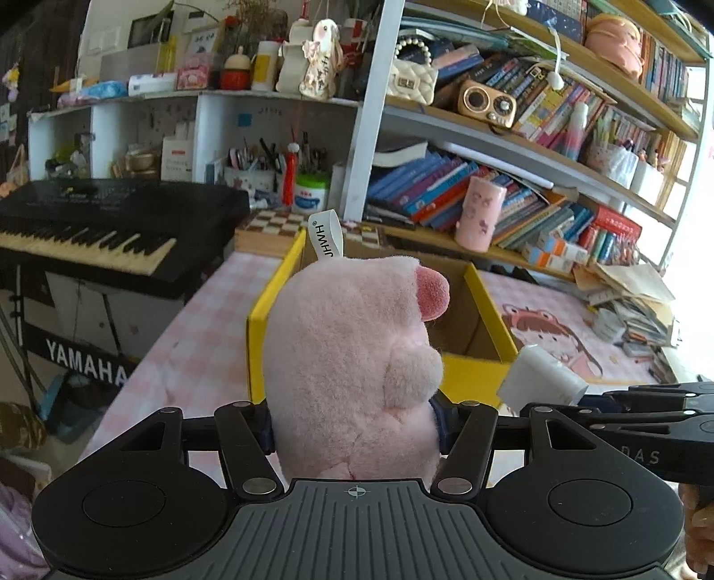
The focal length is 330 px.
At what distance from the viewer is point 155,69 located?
66.9cm

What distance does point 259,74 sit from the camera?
572 mm

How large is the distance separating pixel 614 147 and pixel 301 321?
0.857m

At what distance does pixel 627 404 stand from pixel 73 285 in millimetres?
1393

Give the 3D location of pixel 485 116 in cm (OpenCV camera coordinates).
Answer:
(26.4, -39.7, 57.6)

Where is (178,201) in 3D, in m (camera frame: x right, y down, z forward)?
(-0.388, -0.227, 0.616)

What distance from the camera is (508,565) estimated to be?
37mm

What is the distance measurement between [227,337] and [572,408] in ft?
1.202

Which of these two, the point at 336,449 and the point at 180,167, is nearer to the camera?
the point at 336,449

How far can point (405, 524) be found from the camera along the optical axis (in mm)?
50

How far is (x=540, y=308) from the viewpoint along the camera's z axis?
63.6 centimetres

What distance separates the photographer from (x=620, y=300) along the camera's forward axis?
2.041ft

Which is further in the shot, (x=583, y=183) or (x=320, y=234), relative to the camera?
(x=583, y=183)

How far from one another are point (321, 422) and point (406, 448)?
26 mm

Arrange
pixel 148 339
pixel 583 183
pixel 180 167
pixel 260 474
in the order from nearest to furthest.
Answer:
pixel 260 474 → pixel 180 167 → pixel 583 183 → pixel 148 339

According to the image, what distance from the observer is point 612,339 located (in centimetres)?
56.6

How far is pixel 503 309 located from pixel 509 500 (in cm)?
59.4

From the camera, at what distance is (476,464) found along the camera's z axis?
6.5cm

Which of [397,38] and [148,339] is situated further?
[148,339]

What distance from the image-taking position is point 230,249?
61.3 centimetres

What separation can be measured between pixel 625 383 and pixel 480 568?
2.098 feet

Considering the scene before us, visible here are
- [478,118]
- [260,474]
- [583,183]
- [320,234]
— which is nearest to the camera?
[260,474]

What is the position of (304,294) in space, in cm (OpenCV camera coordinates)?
(-1.7, -0.4, 10.3)
